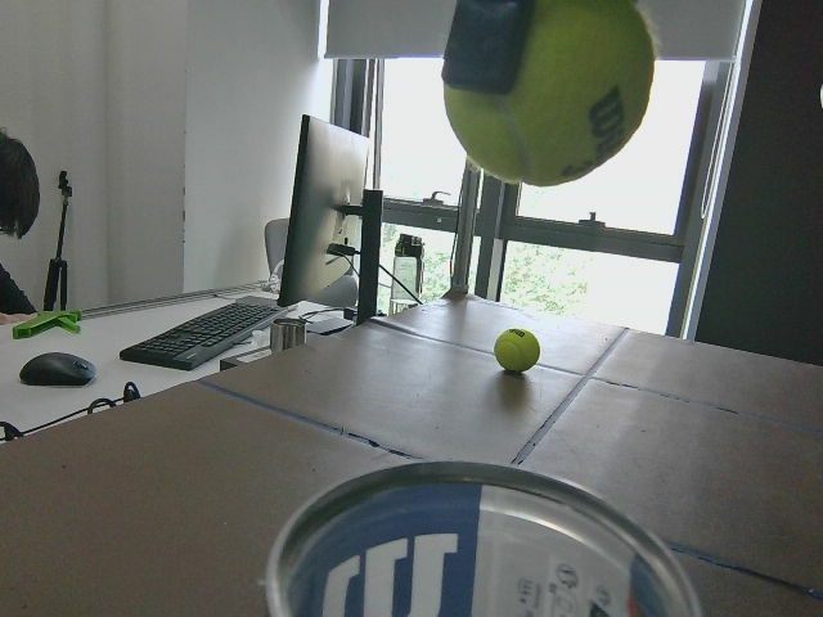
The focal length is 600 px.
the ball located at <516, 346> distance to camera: 86.9 centimeters
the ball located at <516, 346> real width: 6.5 centimeters
